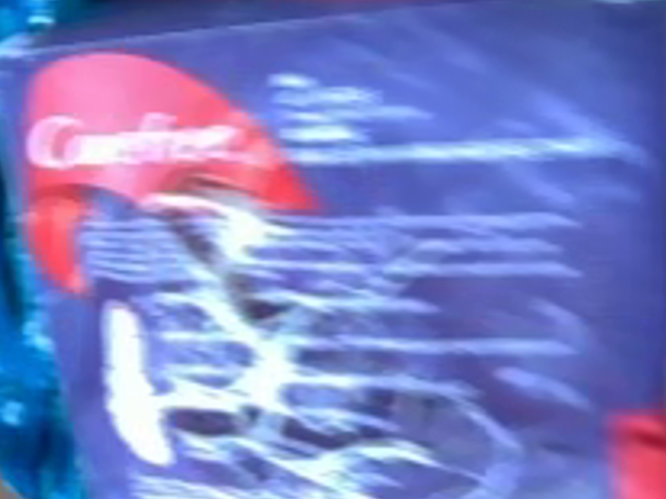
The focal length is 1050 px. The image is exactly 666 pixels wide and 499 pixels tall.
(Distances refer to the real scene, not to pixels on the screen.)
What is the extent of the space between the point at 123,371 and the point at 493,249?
75 mm

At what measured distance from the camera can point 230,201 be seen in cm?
17.0

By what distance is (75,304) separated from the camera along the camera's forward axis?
0.627 ft

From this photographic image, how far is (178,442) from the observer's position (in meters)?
0.189

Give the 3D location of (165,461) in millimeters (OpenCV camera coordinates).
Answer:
(-30, 39, 192)

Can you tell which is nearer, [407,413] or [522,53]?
[522,53]

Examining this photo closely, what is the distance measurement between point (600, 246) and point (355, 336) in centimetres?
4.1

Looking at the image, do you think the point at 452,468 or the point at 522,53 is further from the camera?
the point at 452,468

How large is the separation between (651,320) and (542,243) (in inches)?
0.76

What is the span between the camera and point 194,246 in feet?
0.575

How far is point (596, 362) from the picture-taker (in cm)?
15.2

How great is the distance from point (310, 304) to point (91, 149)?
47mm

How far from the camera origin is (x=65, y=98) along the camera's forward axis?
0.180m

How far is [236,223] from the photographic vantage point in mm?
170

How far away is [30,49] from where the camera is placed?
18.2 cm

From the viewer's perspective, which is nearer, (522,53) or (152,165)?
(522,53)

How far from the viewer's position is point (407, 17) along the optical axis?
0.496 feet

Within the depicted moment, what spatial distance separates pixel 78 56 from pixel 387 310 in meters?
0.068

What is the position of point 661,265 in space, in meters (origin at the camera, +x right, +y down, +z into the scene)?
(0.047, 0.002, 0.147)

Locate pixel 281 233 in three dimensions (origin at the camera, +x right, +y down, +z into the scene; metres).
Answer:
(-0.008, -0.002, 0.167)

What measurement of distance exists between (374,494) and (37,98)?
8.9 centimetres
